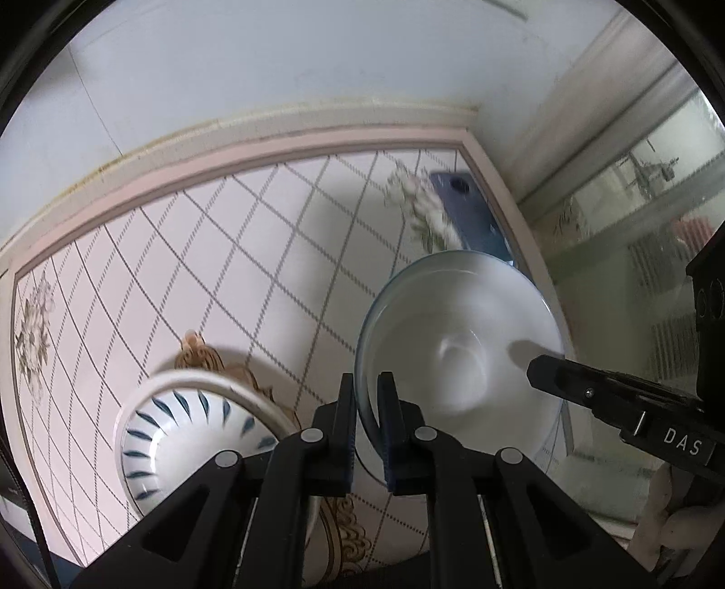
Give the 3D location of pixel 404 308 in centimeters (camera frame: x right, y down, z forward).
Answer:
(2.1, 0.0, 14.7)

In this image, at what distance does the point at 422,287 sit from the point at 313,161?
0.260 metres

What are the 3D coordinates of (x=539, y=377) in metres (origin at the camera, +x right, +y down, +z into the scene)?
(0.091, 0.036, 0.122)

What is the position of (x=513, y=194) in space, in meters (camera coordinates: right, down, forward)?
(0.257, -0.198, 0.406)

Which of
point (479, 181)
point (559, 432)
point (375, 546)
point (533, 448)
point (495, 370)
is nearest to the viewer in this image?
point (533, 448)

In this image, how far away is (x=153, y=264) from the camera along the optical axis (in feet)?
0.798

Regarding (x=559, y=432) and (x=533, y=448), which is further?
(x=559, y=432)

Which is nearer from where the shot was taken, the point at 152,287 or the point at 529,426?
the point at 529,426

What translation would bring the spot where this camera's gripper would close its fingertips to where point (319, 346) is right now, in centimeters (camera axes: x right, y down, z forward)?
(-4.3, 0.2, 13.1)

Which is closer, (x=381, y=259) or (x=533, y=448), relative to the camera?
(x=533, y=448)

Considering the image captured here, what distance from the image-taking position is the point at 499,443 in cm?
13.0

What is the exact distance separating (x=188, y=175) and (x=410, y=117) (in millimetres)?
326

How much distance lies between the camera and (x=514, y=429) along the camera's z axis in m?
0.130

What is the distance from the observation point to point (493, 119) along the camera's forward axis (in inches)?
14.47

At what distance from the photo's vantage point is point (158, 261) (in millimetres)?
245

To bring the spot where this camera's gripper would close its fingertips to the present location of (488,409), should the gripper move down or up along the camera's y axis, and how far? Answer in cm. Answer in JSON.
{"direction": "down", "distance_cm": 2.5}

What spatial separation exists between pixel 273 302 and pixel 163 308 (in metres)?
0.125

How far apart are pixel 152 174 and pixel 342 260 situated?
298 millimetres

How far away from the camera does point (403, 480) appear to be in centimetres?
6.4

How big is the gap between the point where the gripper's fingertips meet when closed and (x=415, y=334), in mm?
43

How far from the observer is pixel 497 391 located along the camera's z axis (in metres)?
0.147

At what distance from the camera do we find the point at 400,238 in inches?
12.09

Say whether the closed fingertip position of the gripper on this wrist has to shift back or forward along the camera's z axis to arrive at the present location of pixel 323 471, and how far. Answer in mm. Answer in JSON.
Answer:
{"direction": "back", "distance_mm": 65}

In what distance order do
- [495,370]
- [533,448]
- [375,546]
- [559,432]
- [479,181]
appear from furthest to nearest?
[479,181] → [559,432] → [375,546] → [495,370] → [533,448]

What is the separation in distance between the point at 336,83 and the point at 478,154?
25.1 centimetres

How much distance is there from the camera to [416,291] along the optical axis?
0.475 ft
